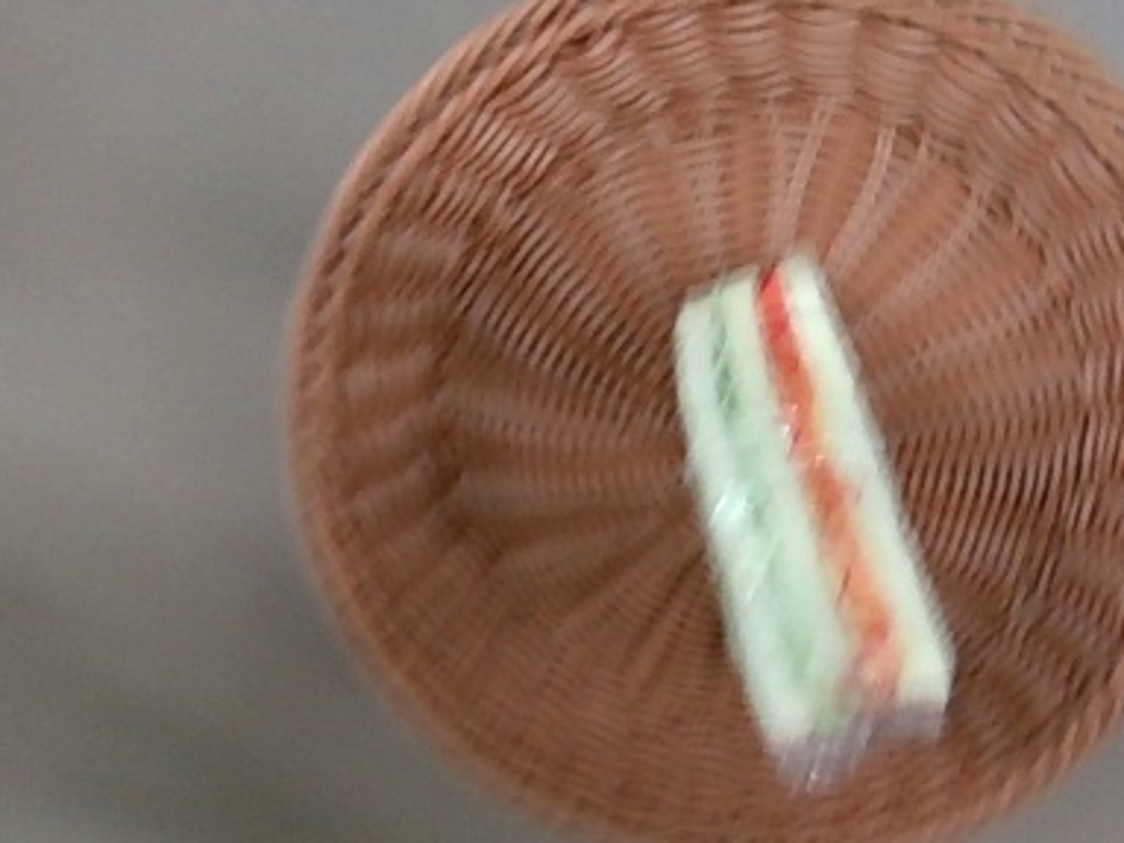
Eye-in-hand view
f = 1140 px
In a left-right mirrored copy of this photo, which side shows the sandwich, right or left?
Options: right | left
left
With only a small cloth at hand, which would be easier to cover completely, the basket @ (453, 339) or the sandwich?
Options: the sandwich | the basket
the sandwich
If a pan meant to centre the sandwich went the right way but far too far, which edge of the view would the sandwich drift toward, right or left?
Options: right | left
left
